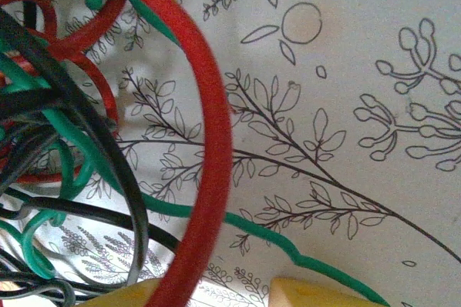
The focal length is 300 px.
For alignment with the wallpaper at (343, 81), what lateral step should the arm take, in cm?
My estimate is 2.8 cm right.

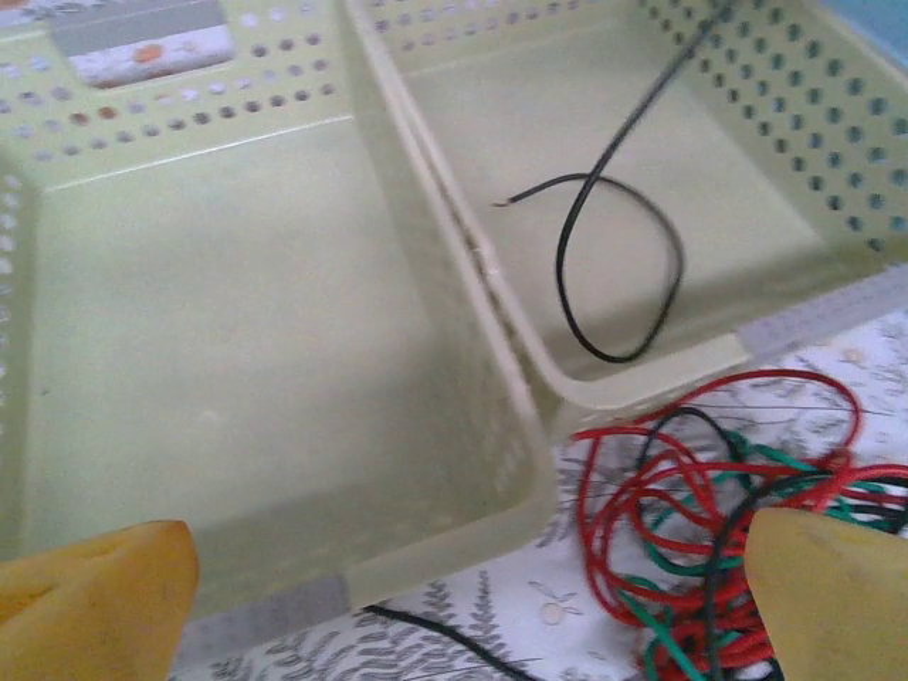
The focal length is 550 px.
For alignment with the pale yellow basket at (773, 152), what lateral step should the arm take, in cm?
My estimate is 17.4 cm right.

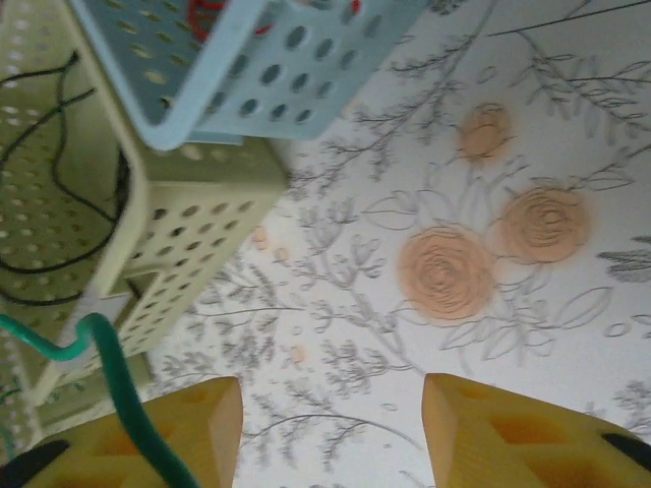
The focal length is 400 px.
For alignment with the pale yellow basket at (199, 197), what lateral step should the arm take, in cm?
My estimate is 5.3 cm left.

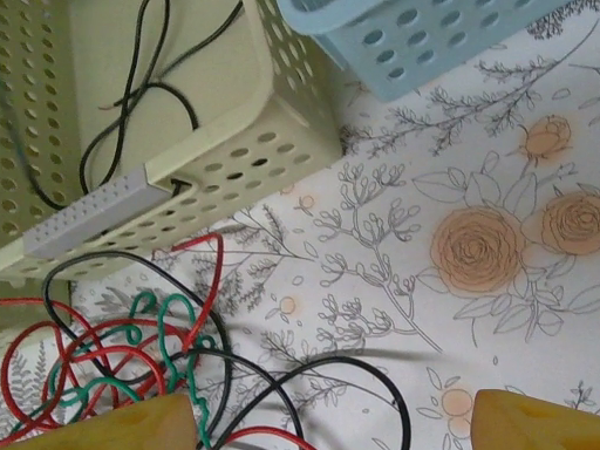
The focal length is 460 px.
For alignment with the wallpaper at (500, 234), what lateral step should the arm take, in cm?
My estimate is 7.4 cm right.

